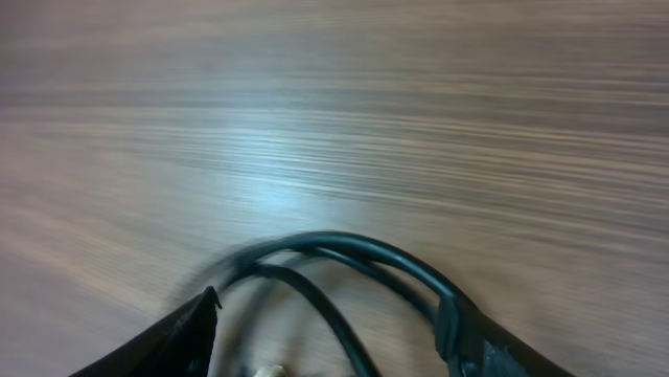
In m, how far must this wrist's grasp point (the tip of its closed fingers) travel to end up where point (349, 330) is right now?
0.083

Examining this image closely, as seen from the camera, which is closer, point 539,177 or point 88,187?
point 539,177

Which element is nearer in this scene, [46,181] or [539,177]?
[539,177]

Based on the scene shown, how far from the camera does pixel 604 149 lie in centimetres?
14.8

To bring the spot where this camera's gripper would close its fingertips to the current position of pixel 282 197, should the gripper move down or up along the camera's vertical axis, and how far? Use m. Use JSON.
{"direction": "up", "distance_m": 0.029}

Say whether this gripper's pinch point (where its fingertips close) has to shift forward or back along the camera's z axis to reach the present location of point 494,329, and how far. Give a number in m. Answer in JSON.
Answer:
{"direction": "back", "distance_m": 0.023}

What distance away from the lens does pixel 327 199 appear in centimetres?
18.8

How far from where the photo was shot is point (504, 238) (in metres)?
0.154

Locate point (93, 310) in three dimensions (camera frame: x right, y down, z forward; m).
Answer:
(-0.163, 0.084, 0.230)

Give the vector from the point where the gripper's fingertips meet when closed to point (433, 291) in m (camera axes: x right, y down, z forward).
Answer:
(0.048, 0.014, 0.065)

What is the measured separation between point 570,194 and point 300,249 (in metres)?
0.132

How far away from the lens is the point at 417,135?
17.8 centimetres

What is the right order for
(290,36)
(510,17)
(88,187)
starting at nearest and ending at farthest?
(510,17) → (290,36) → (88,187)

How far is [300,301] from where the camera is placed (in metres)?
0.181

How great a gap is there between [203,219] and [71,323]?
0.127m

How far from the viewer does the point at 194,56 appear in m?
0.246

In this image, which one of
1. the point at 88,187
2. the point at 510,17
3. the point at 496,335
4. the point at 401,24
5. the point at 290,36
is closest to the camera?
the point at 496,335

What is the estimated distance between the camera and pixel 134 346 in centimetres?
6.3

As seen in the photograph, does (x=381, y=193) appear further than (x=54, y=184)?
No

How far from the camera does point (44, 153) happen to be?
28.4cm

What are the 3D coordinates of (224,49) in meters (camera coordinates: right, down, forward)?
(-0.075, -0.097, 0.237)

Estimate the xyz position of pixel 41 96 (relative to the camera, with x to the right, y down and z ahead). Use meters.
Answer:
(-0.261, -0.082, 0.302)

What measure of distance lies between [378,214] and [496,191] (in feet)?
0.187

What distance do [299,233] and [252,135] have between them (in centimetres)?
7.1

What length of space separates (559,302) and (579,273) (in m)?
0.015

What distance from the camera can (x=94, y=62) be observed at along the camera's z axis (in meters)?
0.286

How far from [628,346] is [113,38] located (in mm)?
386
